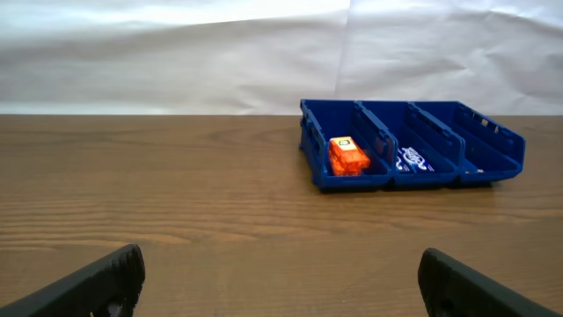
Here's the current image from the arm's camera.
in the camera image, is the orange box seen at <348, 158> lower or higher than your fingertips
The orange box seen at <348, 158> is higher in the camera image.
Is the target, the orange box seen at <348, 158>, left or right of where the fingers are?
My answer: right.
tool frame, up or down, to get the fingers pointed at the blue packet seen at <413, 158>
Move the gripper down.
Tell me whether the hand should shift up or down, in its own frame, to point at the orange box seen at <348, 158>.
Go down.
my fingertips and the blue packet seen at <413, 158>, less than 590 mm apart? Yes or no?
yes
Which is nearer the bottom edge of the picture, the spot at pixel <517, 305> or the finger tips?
The spot at pixel <517, 305> is nearer the bottom of the picture than the finger tips.
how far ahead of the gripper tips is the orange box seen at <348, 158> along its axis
29.1 cm in the pointing direction.
